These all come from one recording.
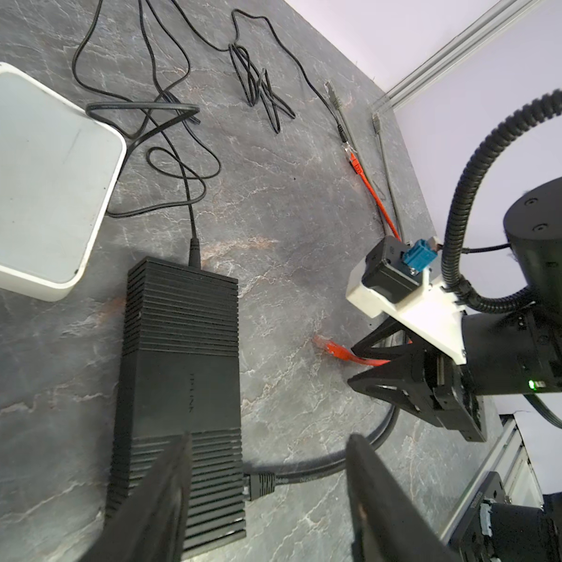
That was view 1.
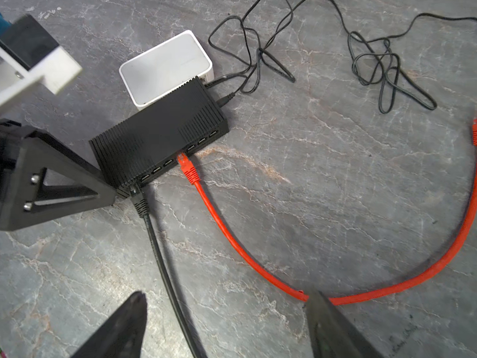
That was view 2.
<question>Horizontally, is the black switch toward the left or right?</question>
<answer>Left</answer>
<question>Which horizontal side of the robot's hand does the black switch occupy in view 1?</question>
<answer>Left</answer>
